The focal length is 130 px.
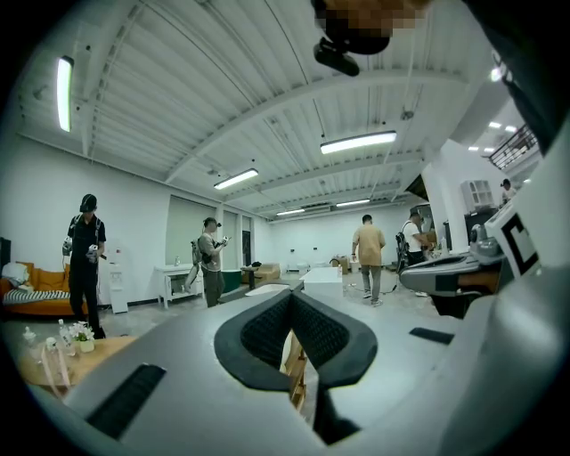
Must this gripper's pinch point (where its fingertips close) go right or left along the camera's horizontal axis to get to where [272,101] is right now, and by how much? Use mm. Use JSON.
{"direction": "left", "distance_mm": 190}

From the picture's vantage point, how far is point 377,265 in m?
2.13

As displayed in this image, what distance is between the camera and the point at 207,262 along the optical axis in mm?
1854

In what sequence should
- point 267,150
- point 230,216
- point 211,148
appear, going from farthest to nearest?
1. point 230,216
2. point 267,150
3. point 211,148

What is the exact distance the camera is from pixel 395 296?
2119mm

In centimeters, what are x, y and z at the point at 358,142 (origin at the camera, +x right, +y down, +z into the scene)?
(101.2, -121.3, 164.7)

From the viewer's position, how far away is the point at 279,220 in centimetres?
596.3

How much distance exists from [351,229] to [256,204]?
3921 mm

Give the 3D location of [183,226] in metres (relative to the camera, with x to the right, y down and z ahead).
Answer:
(-2.643, 0.010, 2.901)

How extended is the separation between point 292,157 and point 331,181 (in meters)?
1.57

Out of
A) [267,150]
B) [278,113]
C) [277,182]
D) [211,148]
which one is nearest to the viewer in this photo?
[278,113]

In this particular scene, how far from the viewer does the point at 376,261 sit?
2112 millimetres

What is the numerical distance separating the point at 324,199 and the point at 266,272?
301.3 centimetres

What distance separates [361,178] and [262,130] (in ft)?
9.50

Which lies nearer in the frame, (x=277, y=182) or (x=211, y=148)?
(x=211, y=148)

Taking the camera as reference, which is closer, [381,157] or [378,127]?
[378,127]

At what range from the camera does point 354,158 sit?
2.48m

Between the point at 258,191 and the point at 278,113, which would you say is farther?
the point at 258,191

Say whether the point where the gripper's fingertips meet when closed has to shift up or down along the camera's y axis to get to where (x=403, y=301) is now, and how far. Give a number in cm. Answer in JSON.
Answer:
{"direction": "down", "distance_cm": 133.8}

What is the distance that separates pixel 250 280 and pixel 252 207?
4444mm

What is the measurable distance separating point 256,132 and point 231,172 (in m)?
1.30

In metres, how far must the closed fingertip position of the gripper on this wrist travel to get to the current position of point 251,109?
2.05

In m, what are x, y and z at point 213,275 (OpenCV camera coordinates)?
(-1.189, 0.780, 1.894)

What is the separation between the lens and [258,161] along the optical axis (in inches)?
98.29

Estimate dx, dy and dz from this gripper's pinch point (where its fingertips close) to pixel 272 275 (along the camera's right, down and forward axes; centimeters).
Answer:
(-50.1, 141.4, 373.0)

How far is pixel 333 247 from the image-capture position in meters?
5.43

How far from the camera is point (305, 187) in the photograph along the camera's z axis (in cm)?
386.3
